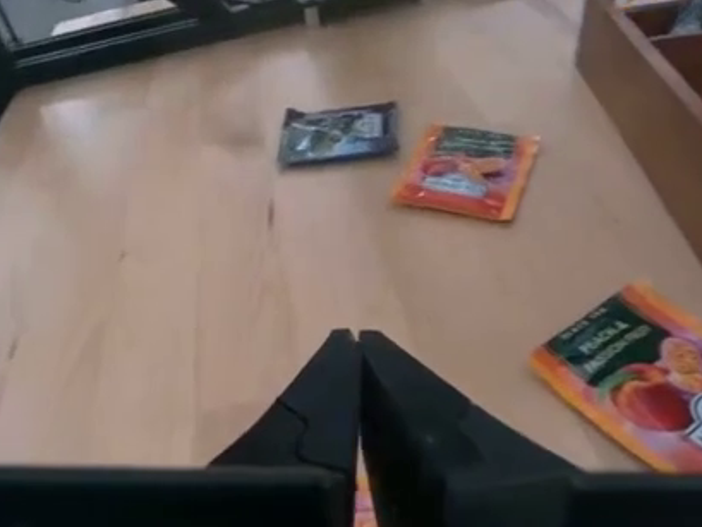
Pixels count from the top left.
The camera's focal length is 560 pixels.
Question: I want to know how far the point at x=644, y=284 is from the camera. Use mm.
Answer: 245 mm from the camera.

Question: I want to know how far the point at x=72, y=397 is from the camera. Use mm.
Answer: 233 mm from the camera.

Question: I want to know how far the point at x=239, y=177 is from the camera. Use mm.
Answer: 348 mm from the camera.

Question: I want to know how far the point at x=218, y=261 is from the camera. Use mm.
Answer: 291 mm from the camera.

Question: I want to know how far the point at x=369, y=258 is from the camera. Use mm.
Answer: 279 mm from the camera.

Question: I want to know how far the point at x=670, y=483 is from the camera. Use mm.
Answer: 38 mm from the camera.

